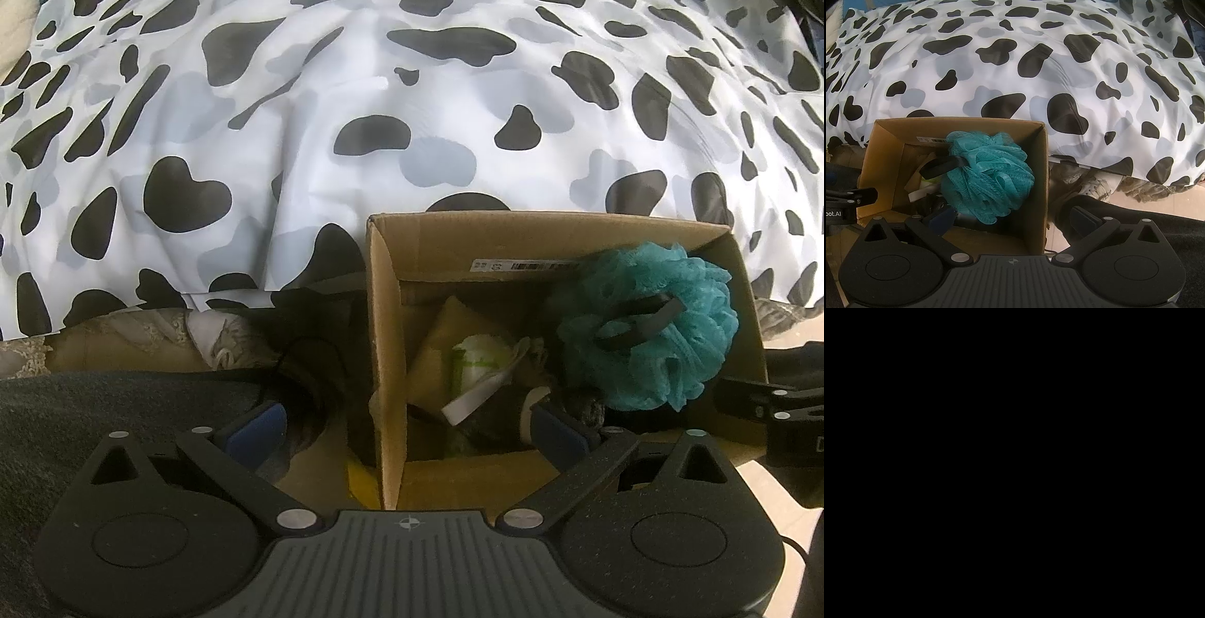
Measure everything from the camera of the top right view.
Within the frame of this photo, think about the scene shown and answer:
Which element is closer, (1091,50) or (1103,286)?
(1103,286)

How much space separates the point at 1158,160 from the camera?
249 mm

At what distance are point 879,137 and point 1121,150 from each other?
0.401 metres

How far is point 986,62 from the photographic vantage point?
24.6 centimetres

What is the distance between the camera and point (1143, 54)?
26.8 cm

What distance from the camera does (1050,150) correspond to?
0.898 ft

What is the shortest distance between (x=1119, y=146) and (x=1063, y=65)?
0.163 m

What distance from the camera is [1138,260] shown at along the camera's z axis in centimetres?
4.6

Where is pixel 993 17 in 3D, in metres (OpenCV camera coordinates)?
(-0.044, -0.335, 0.301)

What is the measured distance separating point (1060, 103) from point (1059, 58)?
86 millimetres

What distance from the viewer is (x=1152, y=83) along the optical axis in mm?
235

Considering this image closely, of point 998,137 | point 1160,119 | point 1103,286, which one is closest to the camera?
point 1103,286

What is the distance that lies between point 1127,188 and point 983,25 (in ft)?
2.001

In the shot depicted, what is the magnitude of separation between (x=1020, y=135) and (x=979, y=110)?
0.254 feet

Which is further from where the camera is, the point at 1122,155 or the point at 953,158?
the point at 1122,155

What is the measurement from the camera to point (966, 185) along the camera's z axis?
182 mm

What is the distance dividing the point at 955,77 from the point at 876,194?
0.737 ft

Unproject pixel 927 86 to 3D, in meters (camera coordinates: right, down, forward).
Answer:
(-0.139, -0.129, 0.248)

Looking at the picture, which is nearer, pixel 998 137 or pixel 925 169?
pixel 925 169

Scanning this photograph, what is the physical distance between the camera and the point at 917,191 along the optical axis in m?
0.277

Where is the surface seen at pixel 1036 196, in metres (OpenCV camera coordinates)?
(0.026, 0.036, 0.198)

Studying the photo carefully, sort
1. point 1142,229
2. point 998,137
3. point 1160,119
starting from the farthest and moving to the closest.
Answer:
point 1160,119 > point 998,137 > point 1142,229

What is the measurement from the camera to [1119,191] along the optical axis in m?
0.513
